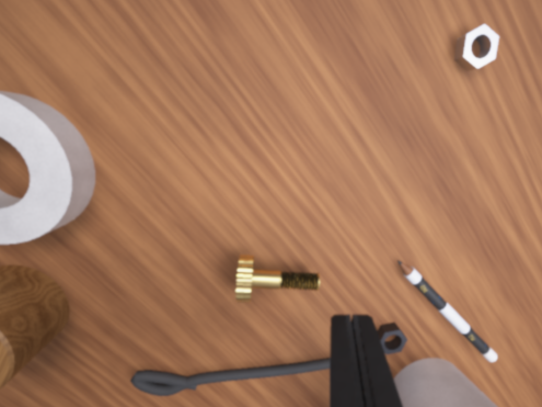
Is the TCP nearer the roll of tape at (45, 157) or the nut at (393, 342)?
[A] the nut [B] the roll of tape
[A]
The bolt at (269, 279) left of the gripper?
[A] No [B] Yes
[B]
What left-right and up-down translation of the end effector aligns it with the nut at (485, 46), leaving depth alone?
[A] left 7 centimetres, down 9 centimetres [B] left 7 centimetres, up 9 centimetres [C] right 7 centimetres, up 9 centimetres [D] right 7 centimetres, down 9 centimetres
[C]
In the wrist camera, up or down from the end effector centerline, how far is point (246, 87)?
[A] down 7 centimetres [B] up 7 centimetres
[B]
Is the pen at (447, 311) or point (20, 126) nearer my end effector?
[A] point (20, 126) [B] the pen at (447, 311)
[B]
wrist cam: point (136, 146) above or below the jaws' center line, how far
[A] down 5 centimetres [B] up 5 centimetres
[B]
